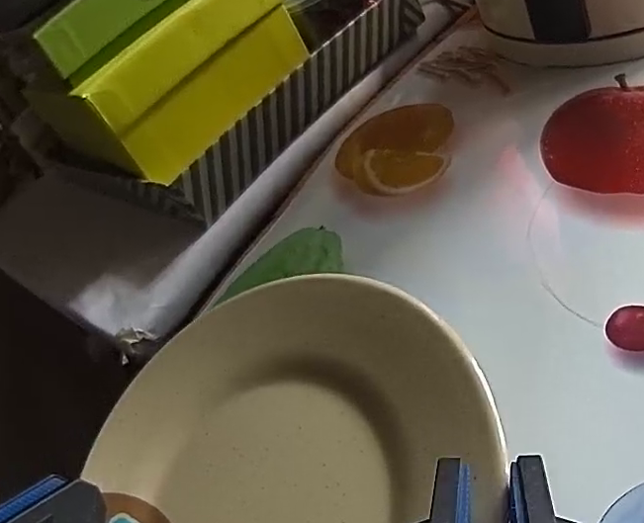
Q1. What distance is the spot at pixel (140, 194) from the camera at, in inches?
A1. About 15 in

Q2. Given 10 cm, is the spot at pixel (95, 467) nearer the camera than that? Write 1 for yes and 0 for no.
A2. 0

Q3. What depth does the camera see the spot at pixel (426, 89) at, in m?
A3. About 0.34 m

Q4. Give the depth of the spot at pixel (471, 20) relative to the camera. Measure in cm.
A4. About 39 cm

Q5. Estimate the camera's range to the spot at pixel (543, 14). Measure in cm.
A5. About 28 cm

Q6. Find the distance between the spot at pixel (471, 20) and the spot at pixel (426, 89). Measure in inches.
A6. About 4 in

